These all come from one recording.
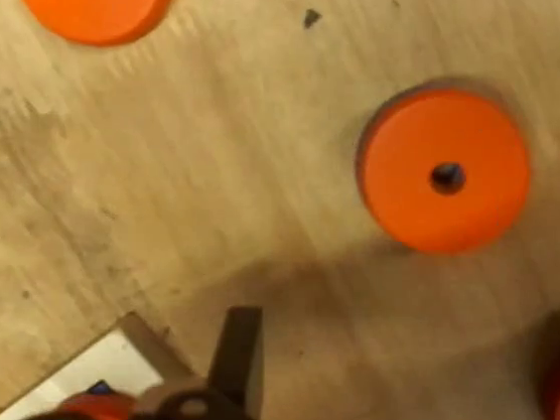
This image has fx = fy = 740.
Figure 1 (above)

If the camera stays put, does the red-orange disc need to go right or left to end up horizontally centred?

Left

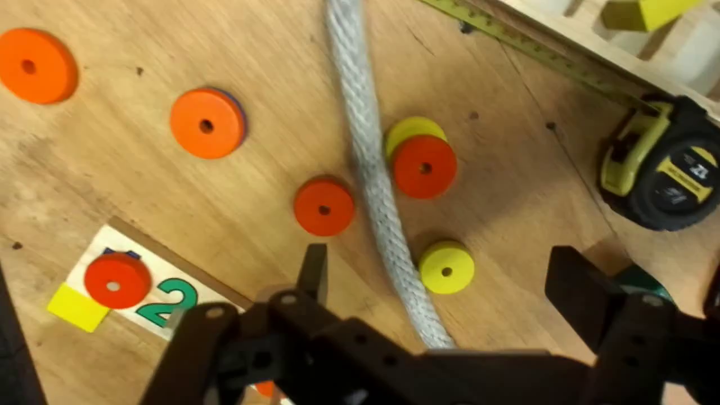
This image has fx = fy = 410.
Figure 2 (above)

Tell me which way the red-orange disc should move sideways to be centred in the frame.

Right

